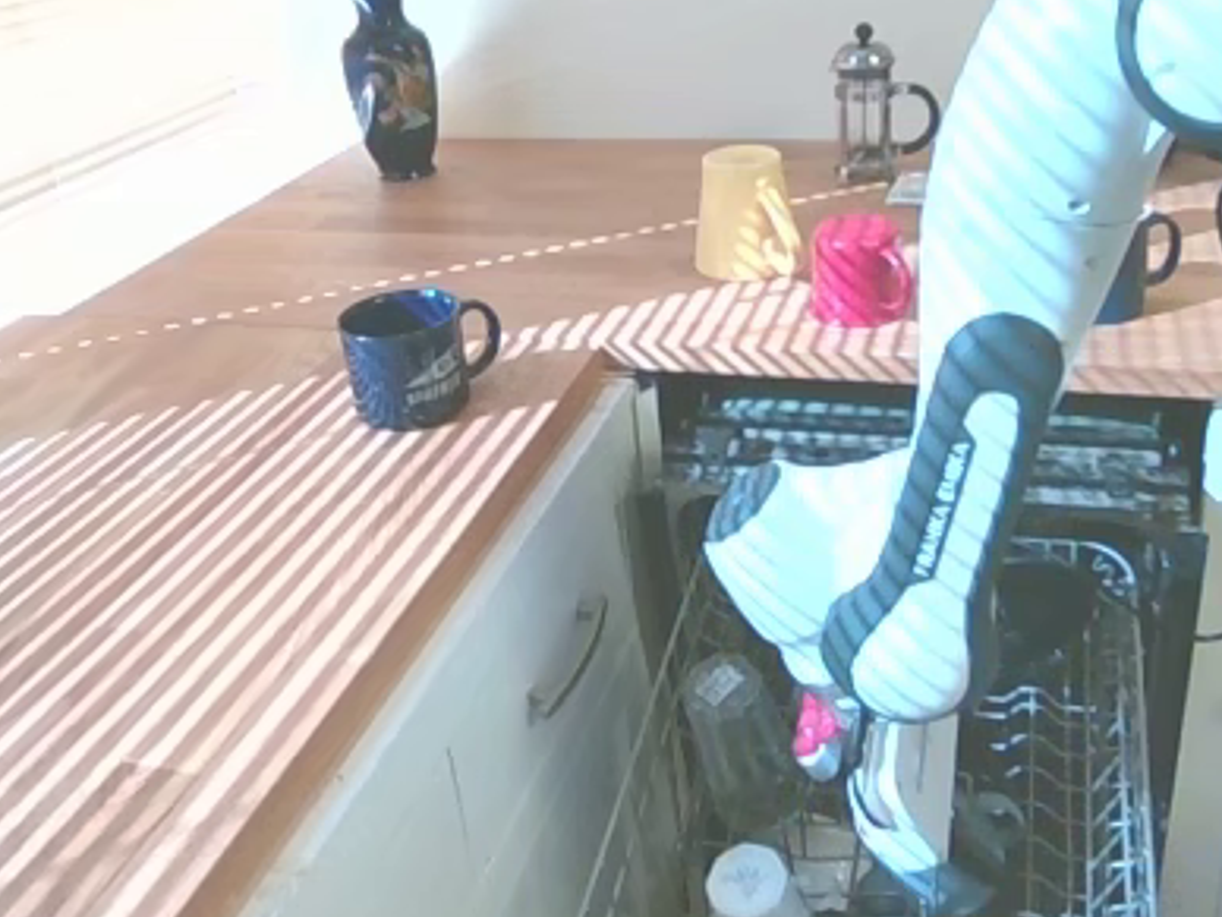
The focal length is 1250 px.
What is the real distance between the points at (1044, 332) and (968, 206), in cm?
7.3
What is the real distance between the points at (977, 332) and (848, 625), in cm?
18.6
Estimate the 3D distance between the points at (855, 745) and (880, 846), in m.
0.065
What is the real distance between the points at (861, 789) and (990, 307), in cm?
34.3
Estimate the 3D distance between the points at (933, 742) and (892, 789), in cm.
7.8
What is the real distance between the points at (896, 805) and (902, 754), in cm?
3.6
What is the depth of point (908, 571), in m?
0.666
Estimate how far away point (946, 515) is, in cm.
65.0
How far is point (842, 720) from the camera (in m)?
0.830
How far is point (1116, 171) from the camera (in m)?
0.606
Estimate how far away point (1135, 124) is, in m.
0.596
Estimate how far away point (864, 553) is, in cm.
72.7
